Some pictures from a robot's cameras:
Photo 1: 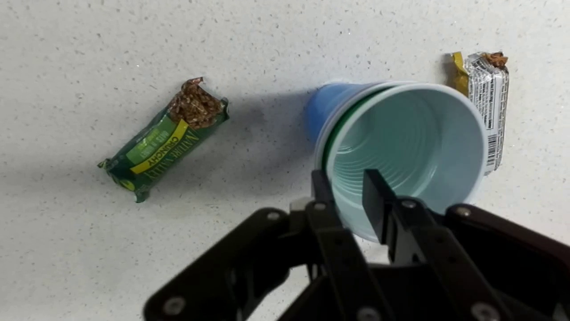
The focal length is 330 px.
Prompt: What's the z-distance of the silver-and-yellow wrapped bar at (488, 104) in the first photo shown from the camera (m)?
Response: 0.288 m

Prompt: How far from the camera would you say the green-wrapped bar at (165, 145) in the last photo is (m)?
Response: 0.274 m

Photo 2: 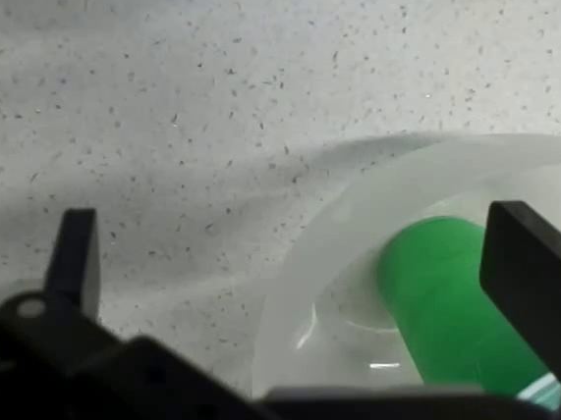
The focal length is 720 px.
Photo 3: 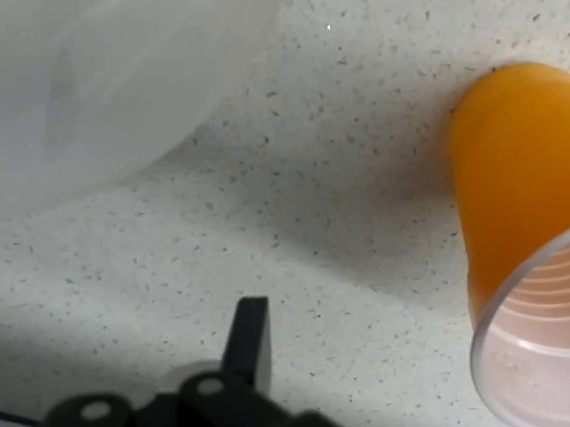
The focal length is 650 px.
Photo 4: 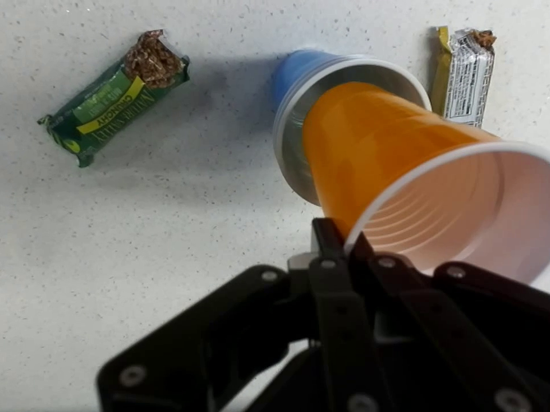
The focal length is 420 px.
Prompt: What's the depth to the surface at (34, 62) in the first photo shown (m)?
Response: 0.265 m

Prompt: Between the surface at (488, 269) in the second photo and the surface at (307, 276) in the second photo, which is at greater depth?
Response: the surface at (307, 276) in the second photo

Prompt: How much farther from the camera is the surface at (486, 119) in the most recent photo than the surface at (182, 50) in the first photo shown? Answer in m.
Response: 0.124 m

